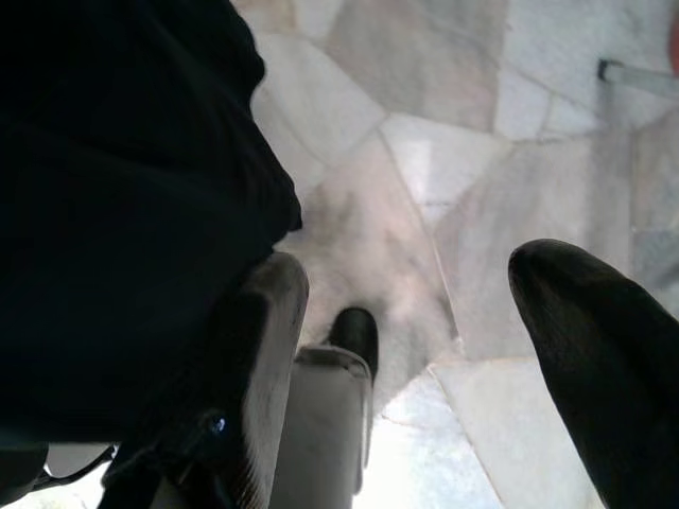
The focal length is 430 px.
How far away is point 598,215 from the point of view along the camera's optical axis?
0.585m

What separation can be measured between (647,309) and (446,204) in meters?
0.544

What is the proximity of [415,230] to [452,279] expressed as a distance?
0.085 m

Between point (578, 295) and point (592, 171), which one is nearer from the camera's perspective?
point (578, 295)

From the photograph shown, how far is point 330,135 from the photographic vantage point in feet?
1.987

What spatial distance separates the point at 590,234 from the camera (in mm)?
585

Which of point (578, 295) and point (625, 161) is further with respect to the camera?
point (625, 161)

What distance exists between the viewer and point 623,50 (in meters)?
0.581

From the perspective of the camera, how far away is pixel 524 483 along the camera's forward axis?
1.949ft

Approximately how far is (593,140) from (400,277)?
326mm

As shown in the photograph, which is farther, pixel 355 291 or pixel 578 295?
pixel 355 291

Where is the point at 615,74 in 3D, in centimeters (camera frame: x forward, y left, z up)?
(58.2, -37.7, 24.1)

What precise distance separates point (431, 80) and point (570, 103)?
0.194 meters

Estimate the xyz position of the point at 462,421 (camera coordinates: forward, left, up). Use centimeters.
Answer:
(59.7, -17.0, -24.0)

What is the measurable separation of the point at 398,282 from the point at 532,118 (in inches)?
11.60

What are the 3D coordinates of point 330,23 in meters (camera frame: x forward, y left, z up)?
(0.607, 0.015, 0.324)

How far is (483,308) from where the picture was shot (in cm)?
59.2

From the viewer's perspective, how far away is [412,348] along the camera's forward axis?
0.598 m

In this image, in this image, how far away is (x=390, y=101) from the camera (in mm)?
602

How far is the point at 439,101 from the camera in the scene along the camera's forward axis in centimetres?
59.8

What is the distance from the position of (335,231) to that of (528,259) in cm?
51.5
